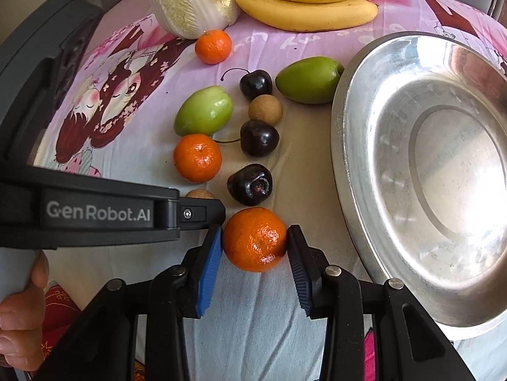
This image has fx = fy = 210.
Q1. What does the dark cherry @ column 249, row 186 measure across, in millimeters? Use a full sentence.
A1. The true width of the dark cherry @ column 249, row 186 is 29 mm.

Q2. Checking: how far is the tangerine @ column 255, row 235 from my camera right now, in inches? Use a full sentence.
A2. Along the camera's viewing axis, the tangerine @ column 255, row 235 is 4.3 in out.

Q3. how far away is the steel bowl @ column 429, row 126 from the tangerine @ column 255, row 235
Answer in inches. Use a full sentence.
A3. The segment joining the tangerine @ column 255, row 235 and the steel bowl @ column 429, row 126 has a length of 6.2 in.

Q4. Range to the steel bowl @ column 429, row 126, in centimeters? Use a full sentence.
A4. The distance from the camera to the steel bowl @ column 429, row 126 is 12.5 cm.

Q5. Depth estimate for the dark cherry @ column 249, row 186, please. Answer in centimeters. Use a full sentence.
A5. Along the camera's viewing axis, the dark cherry @ column 249, row 186 is 13.4 cm out.

